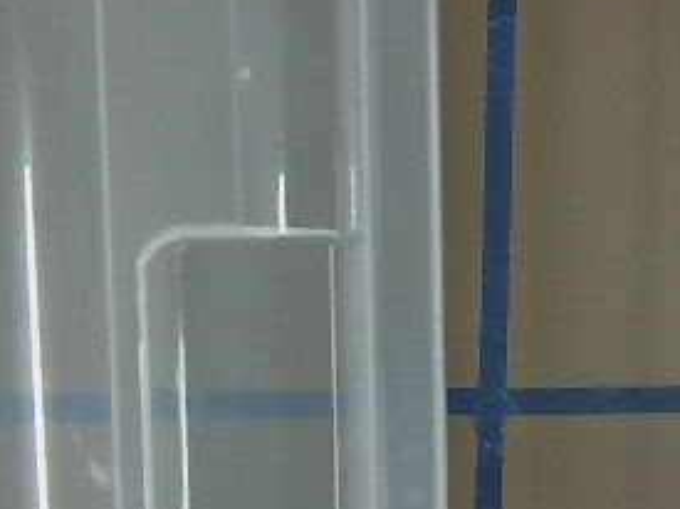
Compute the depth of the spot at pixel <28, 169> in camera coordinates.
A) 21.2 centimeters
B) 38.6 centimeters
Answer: B
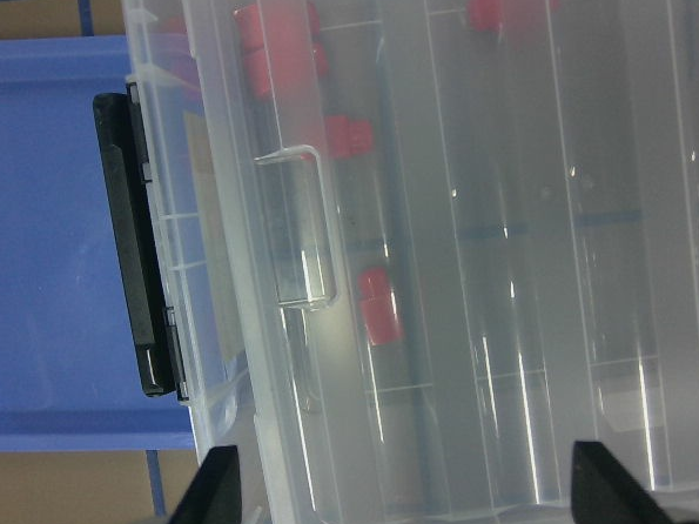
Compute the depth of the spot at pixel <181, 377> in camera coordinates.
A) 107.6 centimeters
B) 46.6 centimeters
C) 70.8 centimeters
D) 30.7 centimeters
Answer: D
